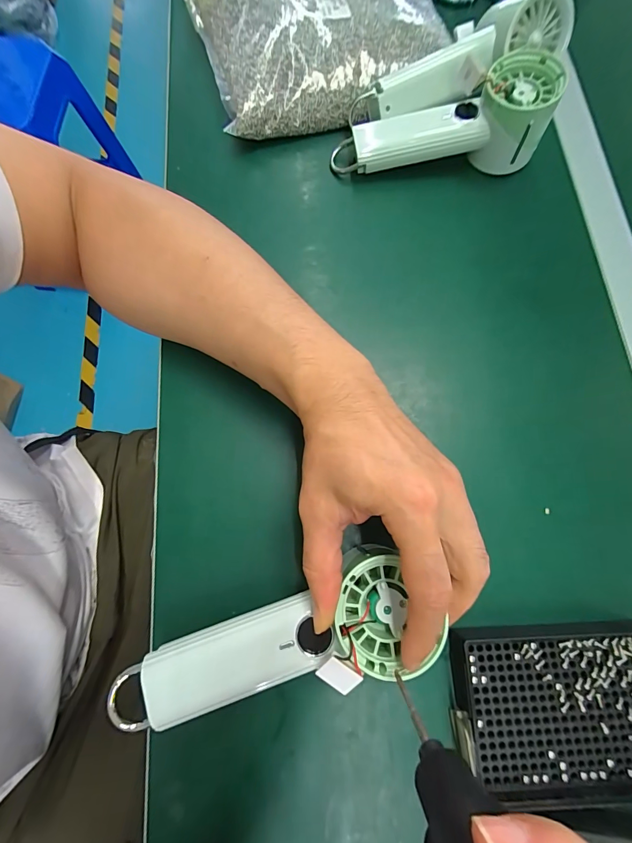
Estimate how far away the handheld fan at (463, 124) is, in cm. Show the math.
Endpoints: (331, 171), (563, 65)
Real size ≈ 23.4 cm
Size in pixels = √((563 − 331)² + (171 − 65)²) = 255 px
Focal length ≈ 350 px
Depth = focal length × real size / size in pixels = 350 × 23.4 / 255 = 32.1 cm
